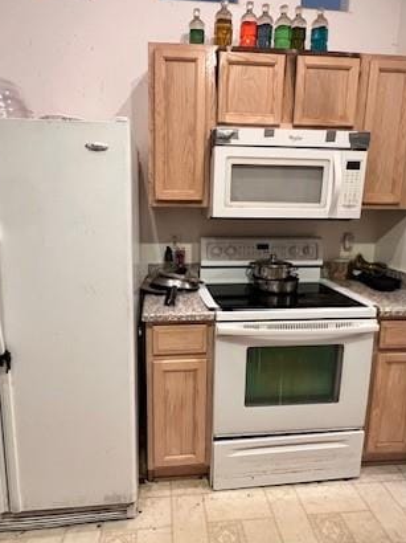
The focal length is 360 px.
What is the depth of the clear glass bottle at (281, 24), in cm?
198.9
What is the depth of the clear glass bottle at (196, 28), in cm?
196.4
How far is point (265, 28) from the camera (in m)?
2.014
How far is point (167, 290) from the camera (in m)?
1.998
